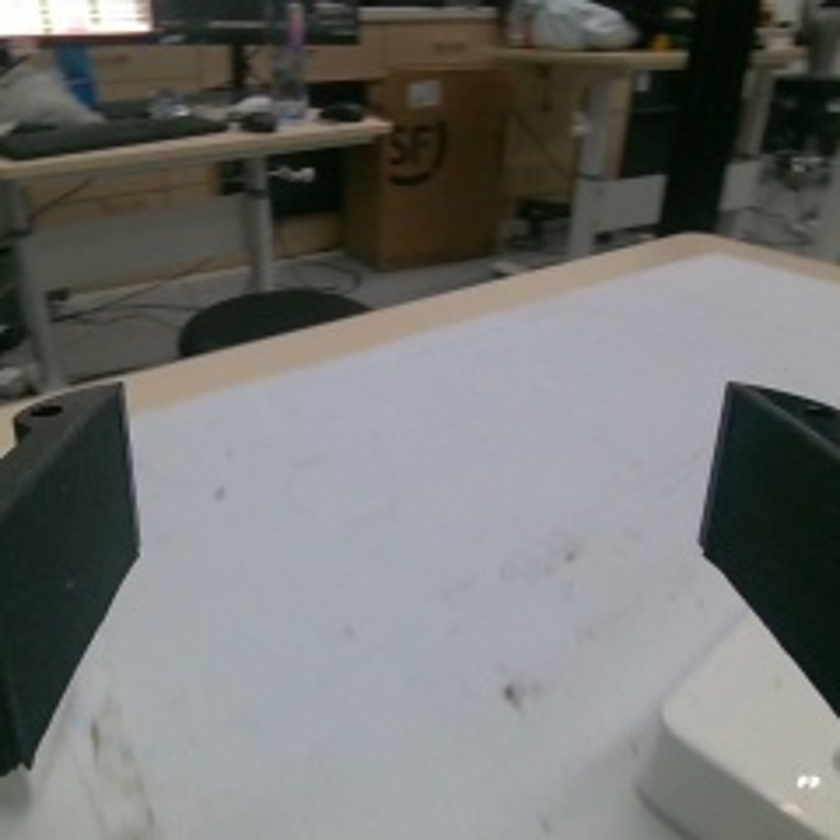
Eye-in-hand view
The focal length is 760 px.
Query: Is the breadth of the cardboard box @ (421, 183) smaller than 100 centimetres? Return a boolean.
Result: true
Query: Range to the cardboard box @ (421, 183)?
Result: 268.8 centimetres
